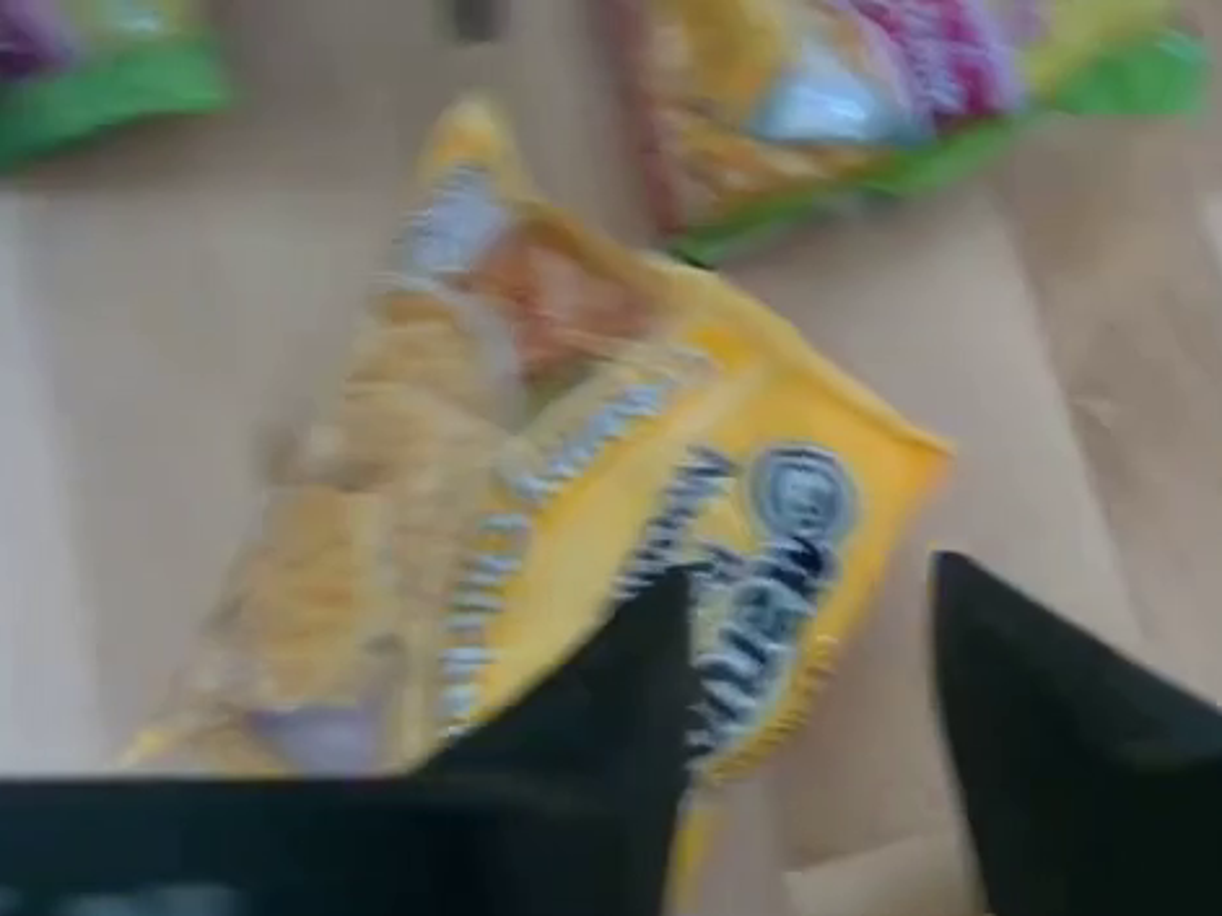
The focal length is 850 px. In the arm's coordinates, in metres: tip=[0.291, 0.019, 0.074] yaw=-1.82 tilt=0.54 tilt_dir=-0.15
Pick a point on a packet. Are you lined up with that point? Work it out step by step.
Packet: at (40, 73)
Spot straight below the gripper: (790, 614)
Offset right in the picture ≈ -0.159 m
Offset up in the picture ≈ 0.114 m
Picture right, in the arm's axes = (cos(yaw), sin(yaw)) = (cos(-1.82), sin(-1.82)) = (-0.247, -0.969)
Picture up, in the arm's axes = (-sin(yaw), cos(yaw)) = (0.969, -0.247)
Move = offset right × picture right + offset up × picture up = -0.159 × (-0.247, -0.969) + 0.114 × (0.969, -0.247) = (0.150, 0.126) m
Target = tip + move = (0.291, 0.019) + (0.150, 0.126) = (0.441, 0.145) m
Length of the move = √(0.150² + 0.126²) = 0.196 m
Lined up (within 0.02 m)? 0.196 ≥ 0.02, so no
